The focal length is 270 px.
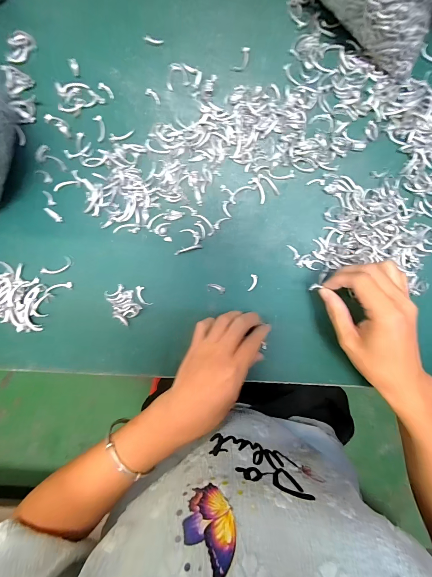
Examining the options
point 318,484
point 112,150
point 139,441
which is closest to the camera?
point 318,484

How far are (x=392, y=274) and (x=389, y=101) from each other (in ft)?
0.74

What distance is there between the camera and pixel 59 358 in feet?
0.98

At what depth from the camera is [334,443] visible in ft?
1.25

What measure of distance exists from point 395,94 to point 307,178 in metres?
0.15

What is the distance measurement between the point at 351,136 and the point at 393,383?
0.28 m

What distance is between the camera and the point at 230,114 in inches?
12.36

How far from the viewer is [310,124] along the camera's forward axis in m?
0.32

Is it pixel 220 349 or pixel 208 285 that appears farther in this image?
pixel 208 285

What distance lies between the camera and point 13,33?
308mm

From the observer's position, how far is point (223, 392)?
244mm

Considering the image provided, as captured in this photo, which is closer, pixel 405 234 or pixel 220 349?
pixel 220 349

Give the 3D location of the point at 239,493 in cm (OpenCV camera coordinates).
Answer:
(1.8, 15.8, 20.9)

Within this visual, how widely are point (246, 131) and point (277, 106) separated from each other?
0.156ft

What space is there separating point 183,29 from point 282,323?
0.36m

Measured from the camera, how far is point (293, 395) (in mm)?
412

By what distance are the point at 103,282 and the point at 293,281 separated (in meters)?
0.22

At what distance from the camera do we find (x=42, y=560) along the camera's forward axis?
0.22 m

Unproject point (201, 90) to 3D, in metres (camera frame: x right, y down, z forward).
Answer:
(-0.016, -0.230, 0.315)

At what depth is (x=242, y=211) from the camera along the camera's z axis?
31.3cm

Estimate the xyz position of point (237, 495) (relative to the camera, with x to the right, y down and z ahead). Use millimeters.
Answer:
(17, 159, 207)

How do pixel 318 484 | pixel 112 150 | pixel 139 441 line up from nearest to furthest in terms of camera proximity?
pixel 318 484 < pixel 139 441 < pixel 112 150

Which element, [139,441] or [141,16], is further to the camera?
[141,16]
